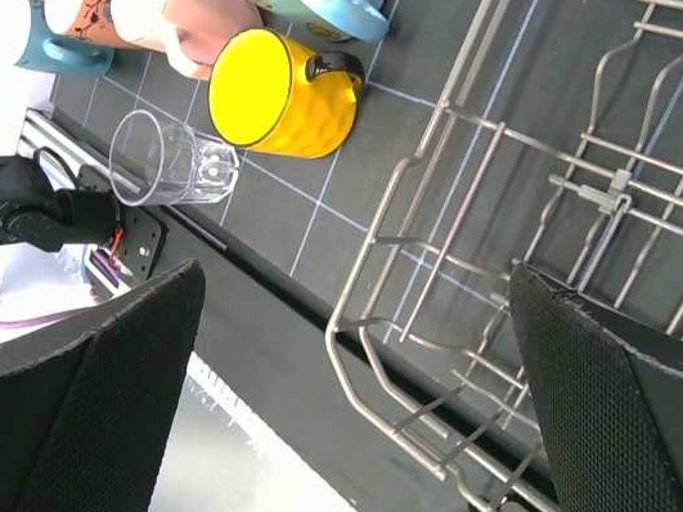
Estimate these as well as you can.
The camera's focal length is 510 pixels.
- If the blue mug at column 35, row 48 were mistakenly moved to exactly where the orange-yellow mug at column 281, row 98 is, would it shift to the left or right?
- right
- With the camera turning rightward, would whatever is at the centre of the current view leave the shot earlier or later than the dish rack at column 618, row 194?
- earlier
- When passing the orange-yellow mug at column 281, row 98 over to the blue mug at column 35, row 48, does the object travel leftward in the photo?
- yes
